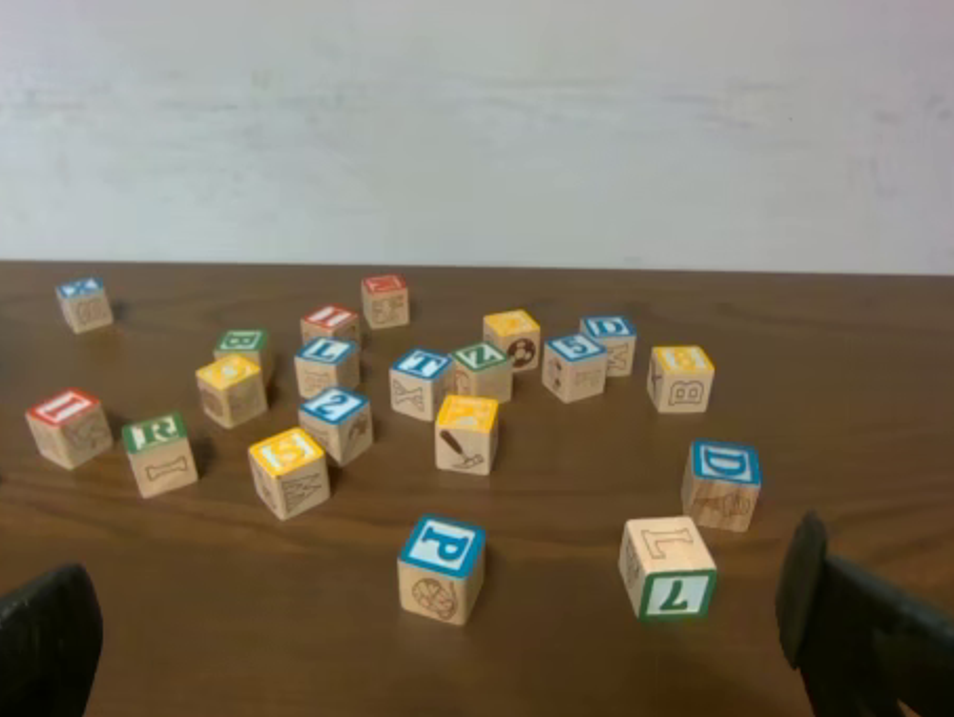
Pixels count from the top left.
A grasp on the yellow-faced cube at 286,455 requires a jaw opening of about 4 cm.
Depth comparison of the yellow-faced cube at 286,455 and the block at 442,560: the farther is the yellow-faced cube.
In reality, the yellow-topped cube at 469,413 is 3 cm wide.
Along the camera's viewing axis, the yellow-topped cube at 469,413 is 37 cm out.
